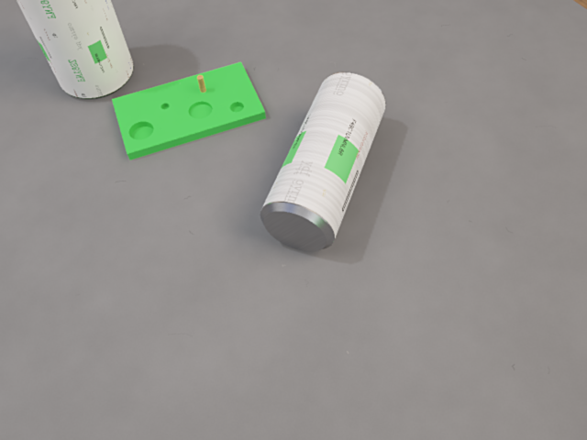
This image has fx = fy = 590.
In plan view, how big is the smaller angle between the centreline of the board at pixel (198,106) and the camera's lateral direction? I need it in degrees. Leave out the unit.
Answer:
20
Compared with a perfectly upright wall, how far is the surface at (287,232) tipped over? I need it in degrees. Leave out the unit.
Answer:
0
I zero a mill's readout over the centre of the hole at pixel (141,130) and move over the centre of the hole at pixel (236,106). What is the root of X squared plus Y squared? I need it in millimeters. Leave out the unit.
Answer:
80
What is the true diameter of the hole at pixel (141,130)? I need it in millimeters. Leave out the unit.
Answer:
20
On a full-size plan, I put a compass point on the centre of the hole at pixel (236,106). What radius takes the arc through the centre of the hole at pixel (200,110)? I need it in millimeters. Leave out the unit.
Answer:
30
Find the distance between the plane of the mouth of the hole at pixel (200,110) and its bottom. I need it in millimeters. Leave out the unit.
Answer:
4
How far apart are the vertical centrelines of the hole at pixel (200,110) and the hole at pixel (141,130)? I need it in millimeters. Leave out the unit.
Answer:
51
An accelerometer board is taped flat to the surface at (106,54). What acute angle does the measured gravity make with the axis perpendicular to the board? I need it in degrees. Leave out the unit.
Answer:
90
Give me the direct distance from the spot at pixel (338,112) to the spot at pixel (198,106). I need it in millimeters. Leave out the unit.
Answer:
137
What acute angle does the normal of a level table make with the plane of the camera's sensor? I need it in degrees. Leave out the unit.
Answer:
56
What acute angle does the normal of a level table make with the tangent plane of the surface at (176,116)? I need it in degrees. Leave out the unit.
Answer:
90
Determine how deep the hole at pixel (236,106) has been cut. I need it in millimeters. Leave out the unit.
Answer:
5
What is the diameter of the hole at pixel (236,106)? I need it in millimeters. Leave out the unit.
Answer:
12
